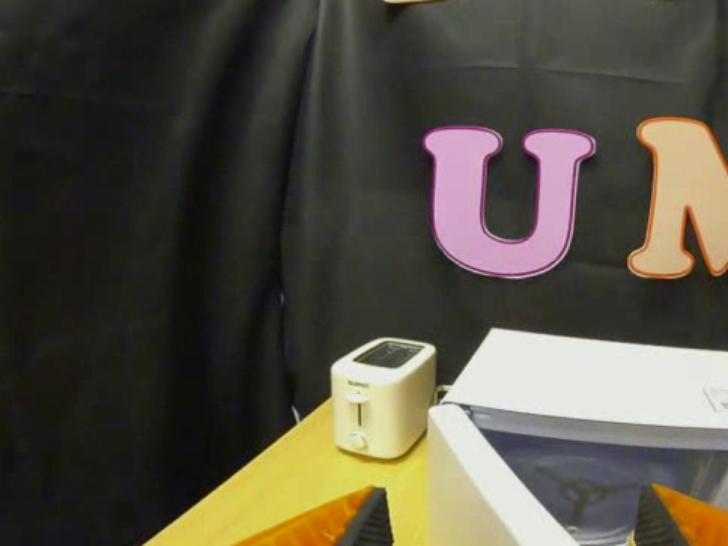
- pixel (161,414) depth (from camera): 751 mm
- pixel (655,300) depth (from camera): 689 mm
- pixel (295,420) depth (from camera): 1030 mm
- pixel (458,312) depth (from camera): 871 mm
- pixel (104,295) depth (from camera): 663 mm
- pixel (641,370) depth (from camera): 455 mm
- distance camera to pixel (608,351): 521 mm
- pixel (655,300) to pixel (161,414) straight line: 872 mm
